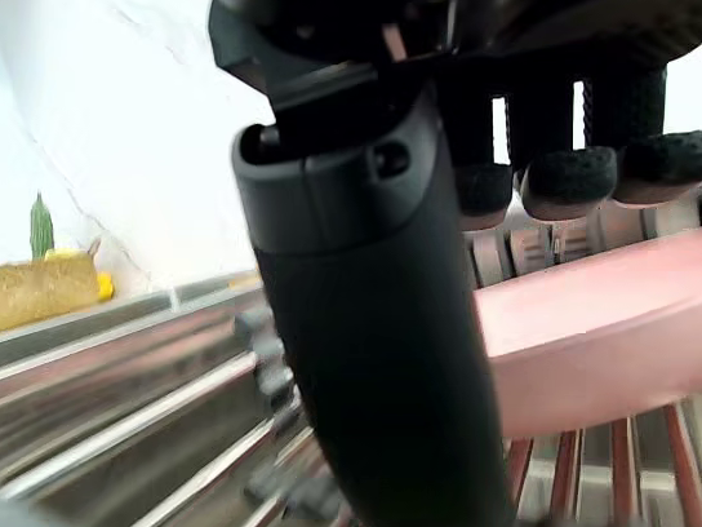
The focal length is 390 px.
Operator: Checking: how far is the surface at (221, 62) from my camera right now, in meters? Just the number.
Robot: 0.050
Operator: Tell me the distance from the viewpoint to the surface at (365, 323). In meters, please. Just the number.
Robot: 0.048
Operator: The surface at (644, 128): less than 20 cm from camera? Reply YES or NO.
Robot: YES
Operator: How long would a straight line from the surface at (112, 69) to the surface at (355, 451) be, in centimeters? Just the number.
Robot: 69.8
